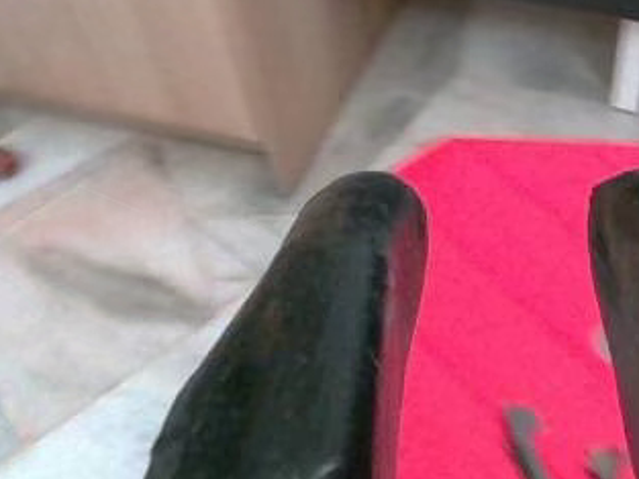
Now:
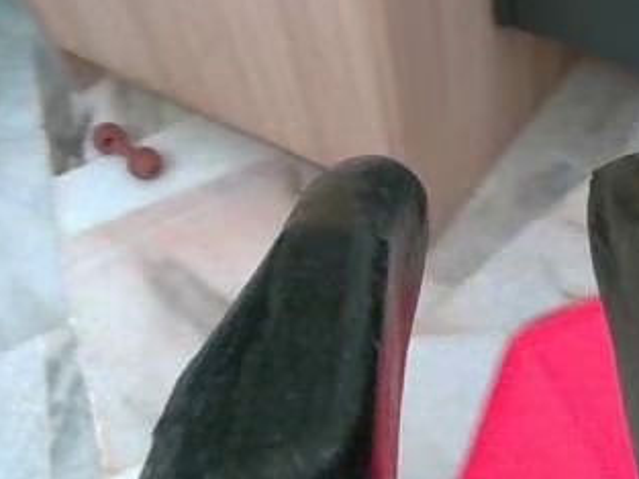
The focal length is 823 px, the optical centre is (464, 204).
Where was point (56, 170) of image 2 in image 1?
out of view
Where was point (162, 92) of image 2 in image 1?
[6, 89]
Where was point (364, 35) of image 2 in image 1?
out of view
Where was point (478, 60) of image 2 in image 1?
[311, 4]
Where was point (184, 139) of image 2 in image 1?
[35, 136]
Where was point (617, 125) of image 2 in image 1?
[445, 56]
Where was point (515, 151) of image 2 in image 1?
[359, 95]
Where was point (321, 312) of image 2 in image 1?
on the gripper
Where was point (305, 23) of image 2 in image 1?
out of view
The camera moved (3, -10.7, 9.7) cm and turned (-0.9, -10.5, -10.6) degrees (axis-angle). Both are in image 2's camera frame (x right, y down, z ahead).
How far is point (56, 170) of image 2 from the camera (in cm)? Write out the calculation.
In image 1: out of view, so can't triangulate
Depth ≈ 105.6 cm
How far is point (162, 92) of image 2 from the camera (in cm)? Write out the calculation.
In image 1: (6, 89)
Lens distortion: small
Without the rotation = (6, 89) rotated by (0.9, 10.5, 10.6) degrees = (212, 22)
Disparity in y = 22 − 92 = -70 px
Pixels from centre = 22 − 204 = -182 px
Depth = (focal length × move down − pixels from centre × move ahead) / disparity = (823 × (-10.7) − (-182) × 9.7) / (-70) = (-8806.1 − (-1765.4)) / (-70) = -7040.7 / (-70) = 100.6 cm
